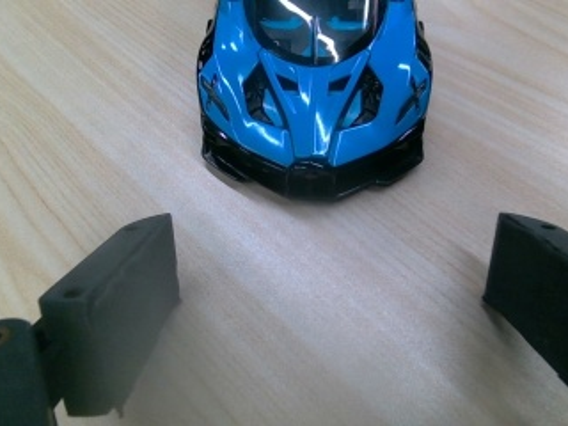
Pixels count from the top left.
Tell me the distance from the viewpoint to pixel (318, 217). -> about 0.110 m
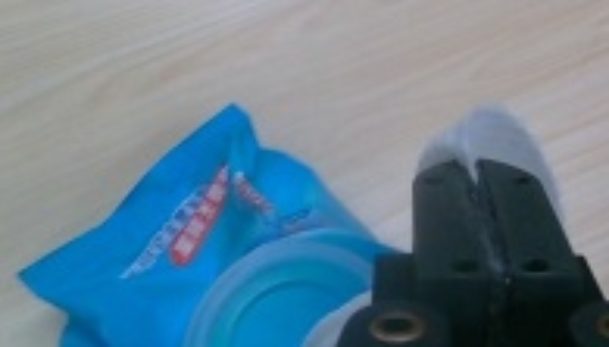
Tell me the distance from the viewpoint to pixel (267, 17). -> about 0.377 m
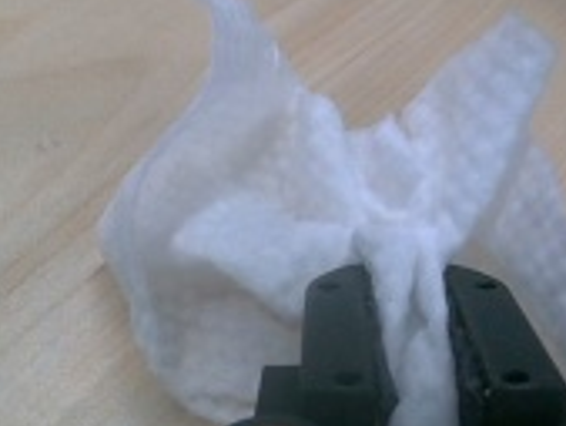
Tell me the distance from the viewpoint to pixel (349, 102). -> about 0.155 m
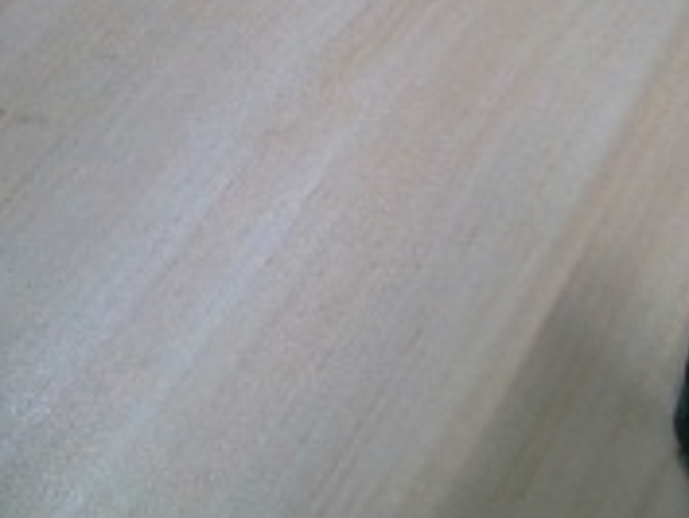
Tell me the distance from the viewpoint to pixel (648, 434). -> about 0.109 m
